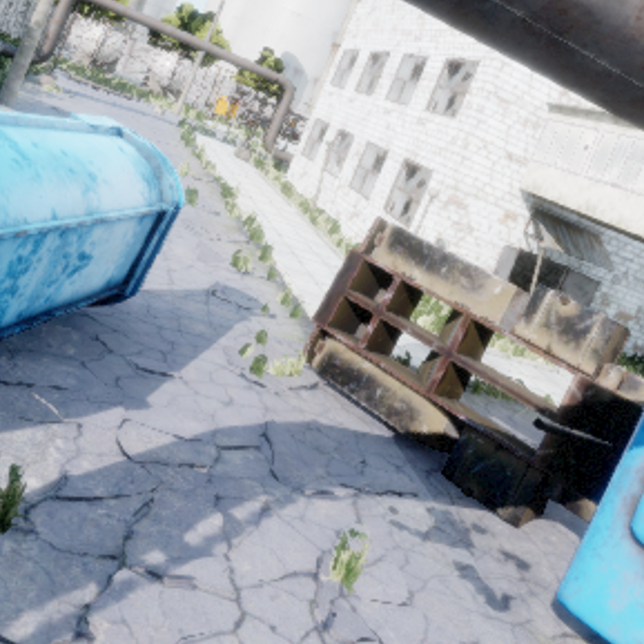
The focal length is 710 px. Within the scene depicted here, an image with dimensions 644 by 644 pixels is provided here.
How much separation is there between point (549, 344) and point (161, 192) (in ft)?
20.2

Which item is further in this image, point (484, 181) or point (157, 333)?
point (484, 181)

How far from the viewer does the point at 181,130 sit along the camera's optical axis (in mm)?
43972

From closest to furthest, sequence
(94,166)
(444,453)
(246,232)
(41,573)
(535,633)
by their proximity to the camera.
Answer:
(41,573), (535,633), (94,166), (444,453), (246,232)

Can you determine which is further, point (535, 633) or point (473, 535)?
point (473, 535)

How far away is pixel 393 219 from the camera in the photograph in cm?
2504

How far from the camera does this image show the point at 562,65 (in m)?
3.25

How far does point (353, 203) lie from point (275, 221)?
4.24 metres

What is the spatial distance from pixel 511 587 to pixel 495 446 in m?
2.18

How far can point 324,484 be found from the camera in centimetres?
942

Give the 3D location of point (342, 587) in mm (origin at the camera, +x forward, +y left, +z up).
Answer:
(7630, -291, -2512)

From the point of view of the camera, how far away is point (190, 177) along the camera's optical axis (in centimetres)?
2846

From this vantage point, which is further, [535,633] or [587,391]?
[587,391]

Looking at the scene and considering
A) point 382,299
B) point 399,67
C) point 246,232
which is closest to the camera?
point 382,299

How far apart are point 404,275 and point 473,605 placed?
17.4 ft

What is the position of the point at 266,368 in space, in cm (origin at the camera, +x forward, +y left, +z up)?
(1181, 75, -64)

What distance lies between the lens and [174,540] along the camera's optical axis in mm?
7489

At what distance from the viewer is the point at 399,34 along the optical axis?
97.4 feet

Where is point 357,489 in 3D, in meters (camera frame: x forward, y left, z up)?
(9.45, -0.54, -2.00)

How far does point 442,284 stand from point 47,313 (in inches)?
215

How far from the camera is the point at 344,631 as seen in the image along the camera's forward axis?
272 inches

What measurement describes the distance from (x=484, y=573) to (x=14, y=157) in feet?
22.5

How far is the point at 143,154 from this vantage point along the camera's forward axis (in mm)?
11089
